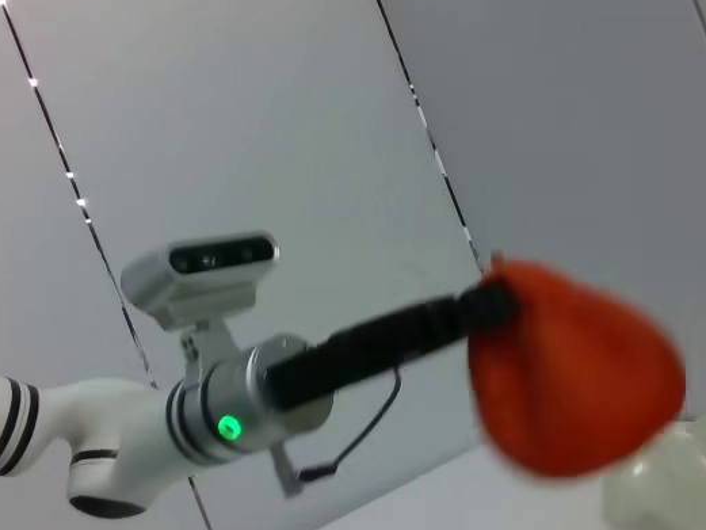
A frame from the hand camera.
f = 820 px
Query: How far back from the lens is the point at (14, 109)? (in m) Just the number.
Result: 0.859
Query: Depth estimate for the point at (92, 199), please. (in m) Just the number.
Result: 0.875
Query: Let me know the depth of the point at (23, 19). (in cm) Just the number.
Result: 87.2
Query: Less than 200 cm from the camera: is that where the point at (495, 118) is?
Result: Yes.
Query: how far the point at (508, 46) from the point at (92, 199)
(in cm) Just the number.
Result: 45.8
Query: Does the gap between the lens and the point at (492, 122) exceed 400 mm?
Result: Yes.
